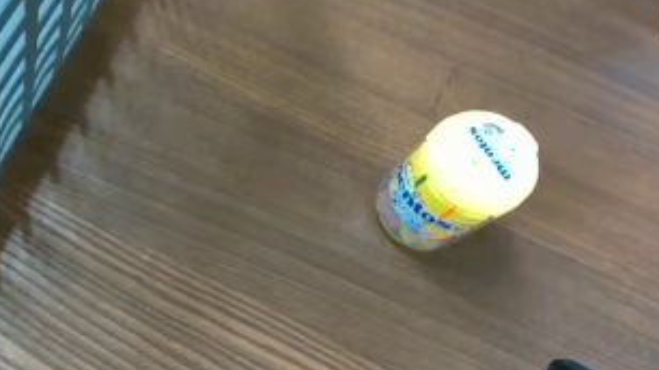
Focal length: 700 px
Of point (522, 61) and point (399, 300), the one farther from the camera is point (522, 61).
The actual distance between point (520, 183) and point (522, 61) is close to one hundred ninety-one millimetres.
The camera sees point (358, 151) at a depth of four hundred seventy-one millimetres.
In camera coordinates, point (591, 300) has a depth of four hundred eighty-three millimetres.
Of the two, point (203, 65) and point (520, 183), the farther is point (203, 65).
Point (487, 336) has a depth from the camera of four hundred fifty-one millimetres.
